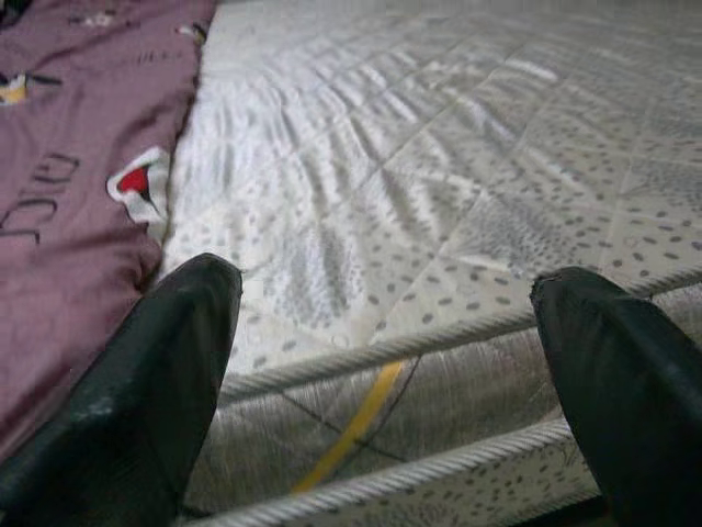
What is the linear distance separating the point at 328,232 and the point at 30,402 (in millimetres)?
205

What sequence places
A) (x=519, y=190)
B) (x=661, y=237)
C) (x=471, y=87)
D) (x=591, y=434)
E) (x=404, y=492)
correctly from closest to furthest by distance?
(x=591, y=434) → (x=404, y=492) → (x=661, y=237) → (x=519, y=190) → (x=471, y=87)

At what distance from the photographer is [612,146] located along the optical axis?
41.3cm

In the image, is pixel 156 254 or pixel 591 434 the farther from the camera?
pixel 156 254

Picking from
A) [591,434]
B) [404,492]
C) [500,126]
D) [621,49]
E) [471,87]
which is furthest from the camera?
[621,49]

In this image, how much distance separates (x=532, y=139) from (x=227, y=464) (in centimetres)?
38.6

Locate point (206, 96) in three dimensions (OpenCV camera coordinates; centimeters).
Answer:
(-20.0, -22.7, 62.1)

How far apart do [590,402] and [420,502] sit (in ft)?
0.781

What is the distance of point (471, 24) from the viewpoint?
85.8cm

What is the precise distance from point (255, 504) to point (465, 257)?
19.5 centimetres

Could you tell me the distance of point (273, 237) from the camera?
13.29 inches

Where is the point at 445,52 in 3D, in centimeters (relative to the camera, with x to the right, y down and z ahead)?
(15.0, -32.8, 70.7)

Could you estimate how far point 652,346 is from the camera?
0.216 feet

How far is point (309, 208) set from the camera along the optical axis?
36.8cm

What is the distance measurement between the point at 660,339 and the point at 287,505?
23.1cm

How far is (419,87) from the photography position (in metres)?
0.581

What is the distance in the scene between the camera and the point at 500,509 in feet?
1.064

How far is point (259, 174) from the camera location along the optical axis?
0.423 metres

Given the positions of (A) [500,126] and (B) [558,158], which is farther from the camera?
(A) [500,126]

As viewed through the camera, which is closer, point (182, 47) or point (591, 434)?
point (591, 434)

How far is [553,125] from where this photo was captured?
459mm

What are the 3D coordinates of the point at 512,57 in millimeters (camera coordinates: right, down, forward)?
(240, -300, 661)

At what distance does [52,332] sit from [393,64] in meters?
0.592
